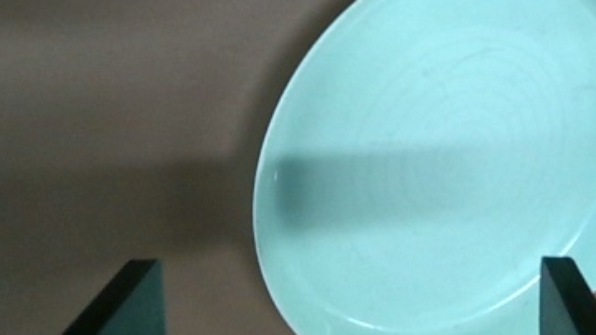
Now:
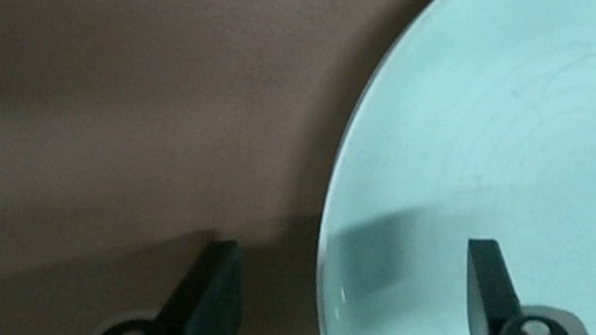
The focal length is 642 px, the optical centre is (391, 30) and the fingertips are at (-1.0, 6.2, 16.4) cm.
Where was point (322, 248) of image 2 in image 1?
[259, 174]
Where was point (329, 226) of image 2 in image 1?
[266, 159]
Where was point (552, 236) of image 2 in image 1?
[449, 186]
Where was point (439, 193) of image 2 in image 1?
[358, 143]
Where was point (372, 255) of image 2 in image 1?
[301, 184]
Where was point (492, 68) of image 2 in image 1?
[408, 52]
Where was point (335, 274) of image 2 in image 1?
[269, 193]
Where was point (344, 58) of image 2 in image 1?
[289, 34]
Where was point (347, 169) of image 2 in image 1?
[283, 118]
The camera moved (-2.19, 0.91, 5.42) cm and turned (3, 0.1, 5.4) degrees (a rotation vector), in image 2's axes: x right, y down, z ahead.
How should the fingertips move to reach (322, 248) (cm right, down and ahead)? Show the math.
Match in image 1: (259, 174)
Lens distortion: small
Corrected for the turn = (259, 174) rotated by (-3, -0.1, -5.4) degrees = (272, 222)
Shift in x = 272 - 322 = -50 px
Pixels from centre = 272 - 391 = -119 px
Depth = (focal length · move right - pixels from centre · move ahead) / shift = (642 · (-2.19) - (-119) · 5.42) / (-50) = (-1405.98 - (-644.98)) / (-50) = -761 / (-50) = 15.2 cm
Right of the camera = (x - centre x) · depth / focal length = (322 - 391) · 15.2 / 642 = -1.6 cm
Down from the camera = (y - centre y) · depth / focal length = (248 - 30) · 15.2 / 642 = 5.2 cm
From the fingertips = (right, down, depth) - fingertips = (-1.6, 5.2, 15.2) - (-1.0, 6.2, 16.4) = (-0.6, -1.0, -1.2) cm
Is that point where the fingertips would close? maybe
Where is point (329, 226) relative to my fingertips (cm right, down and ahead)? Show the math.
Match in image 1: (266, 159)
Lens distortion: small
Corrected for the turn = (266, 159) rotated by (-3, -0.1, -5.4) degrees = (278, 206)
Shift in x = 278 - 329 = -51 px
Pixels from centre = 278 - 391 = -113 px
Depth = (focal length · move right - pixels from centre · move ahead) / shift = (642 · (-2.19) - (-113) · 5.42) / (-51) = (-1405.98 - (-612.46)) / (-51) = -793.52 / (-51) = 15.6 cm
Right of the camera = (x - centre x) · depth / focal length = (329 - 391) · 15.6 / 642 = -1.5 cm
Down from the camera = (y - centre y) · depth / focal length = (226 - 30) · 15.6 / 642 = 4.8 cm
From the fingertips = (right, down, depth) - fingertips = (-1.5, 4.8, 15.6) - (-1.0, 6.2, 16.4) = (-0.5, -1.4, -0.8) cm
Is that point where the fingertips would close? maybe
